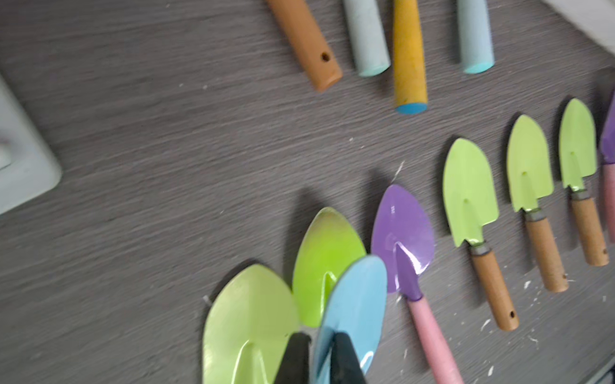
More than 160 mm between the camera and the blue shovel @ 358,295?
No
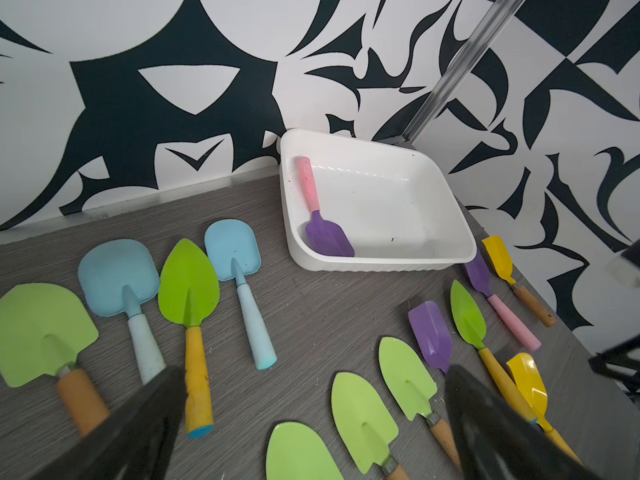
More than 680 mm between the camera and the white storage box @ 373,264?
No
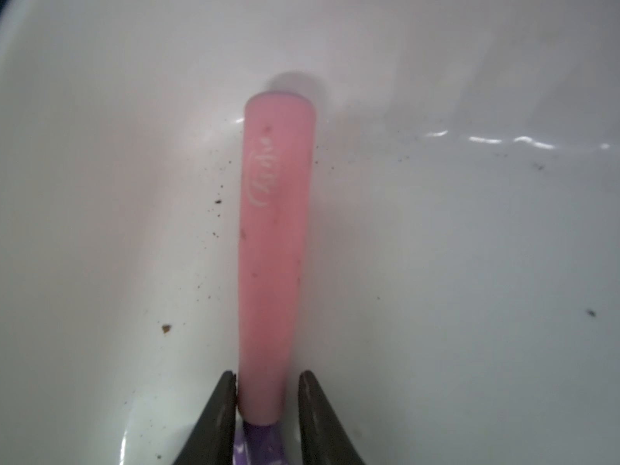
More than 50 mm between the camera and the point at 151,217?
Yes
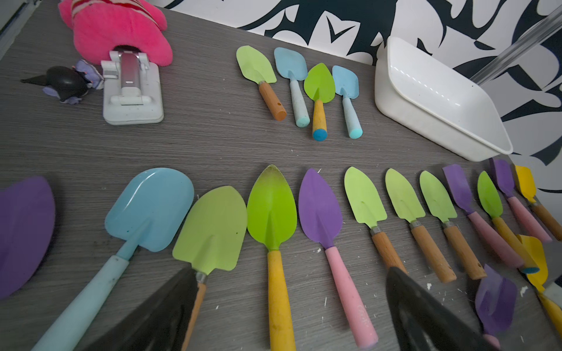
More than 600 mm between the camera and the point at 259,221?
No
